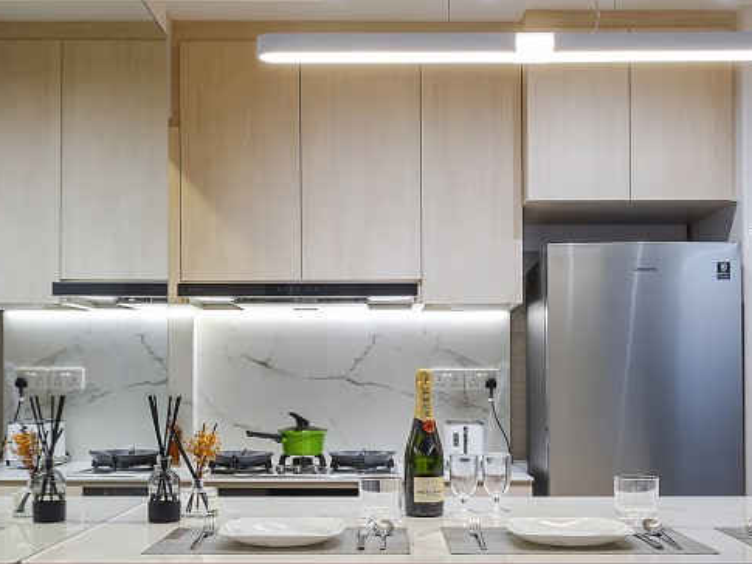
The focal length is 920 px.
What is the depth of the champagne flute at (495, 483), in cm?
208.0
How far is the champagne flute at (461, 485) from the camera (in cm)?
206.2
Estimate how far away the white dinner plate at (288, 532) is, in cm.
182.5
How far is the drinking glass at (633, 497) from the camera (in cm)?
200.4
